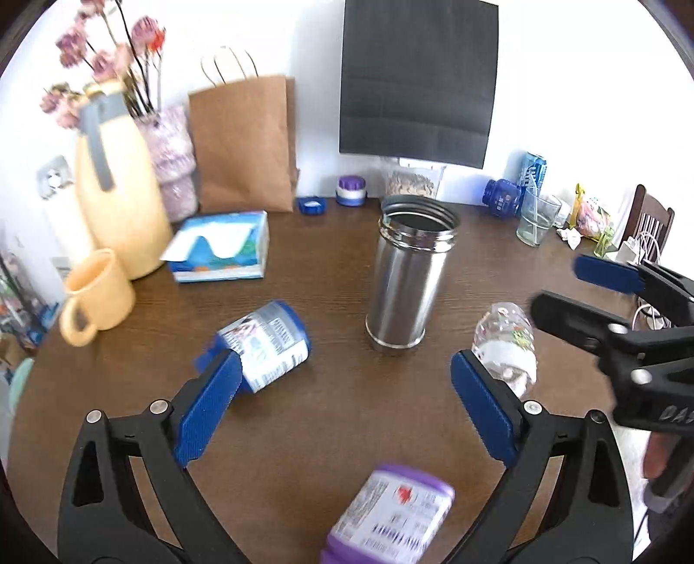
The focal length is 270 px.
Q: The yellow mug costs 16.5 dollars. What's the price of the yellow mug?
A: 16.5 dollars
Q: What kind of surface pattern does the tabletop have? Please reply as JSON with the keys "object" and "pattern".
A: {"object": "tabletop", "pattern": "wood grain"}
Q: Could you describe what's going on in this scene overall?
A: A black gripper with blue pads reaches over a brown wooden table holding a metal container, labelled bottles, a tissue box and a yellow mug. Behind them, near a white wall, are a brown paper bag, a vase of dried-looking pink flowers and a dark rectangular panel. Another black gripper arm with blue pads comes in from the right.
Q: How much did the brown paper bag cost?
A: I can't tell the bag's price from a photo.
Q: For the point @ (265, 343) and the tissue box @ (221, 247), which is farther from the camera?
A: the tissue box
